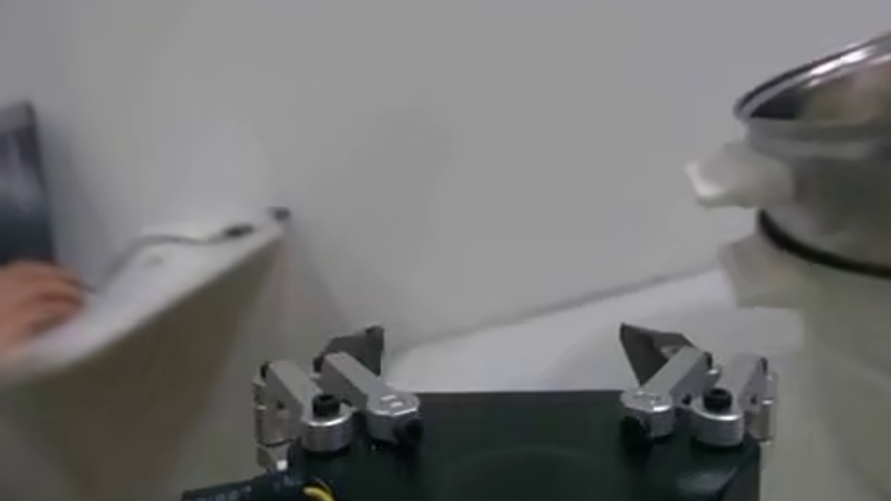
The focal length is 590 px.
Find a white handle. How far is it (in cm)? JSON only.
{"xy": [744, 178], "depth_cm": 30.6}
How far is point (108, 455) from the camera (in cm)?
86.5
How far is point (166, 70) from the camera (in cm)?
71.9
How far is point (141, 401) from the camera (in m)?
0.83
